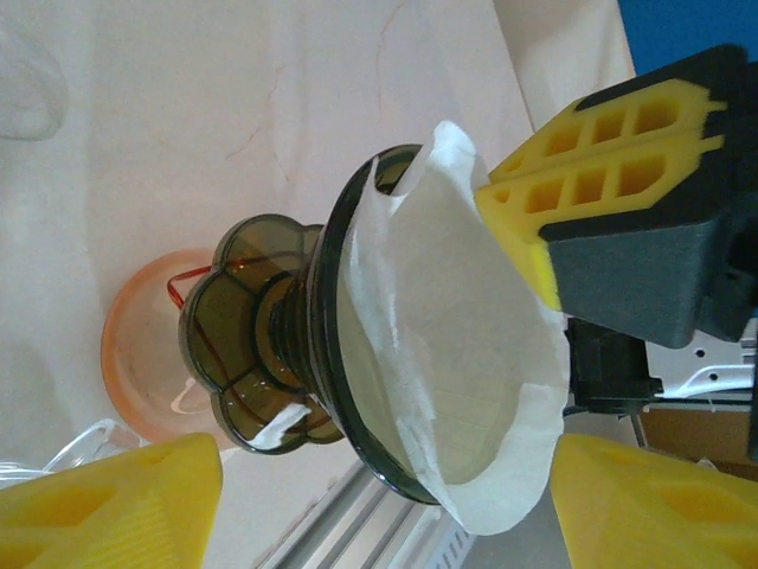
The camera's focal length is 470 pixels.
### If the left and right halves of the photo were swapped, would the part of the orange saucer at (x=136, y=351) end up in the left half?
No

### If the camera turned away from the orange saucer at (x=136, y=351) by mistake, from which edge of the view would the orange saucer at (x=136, y=351) leave, left or right?
Left

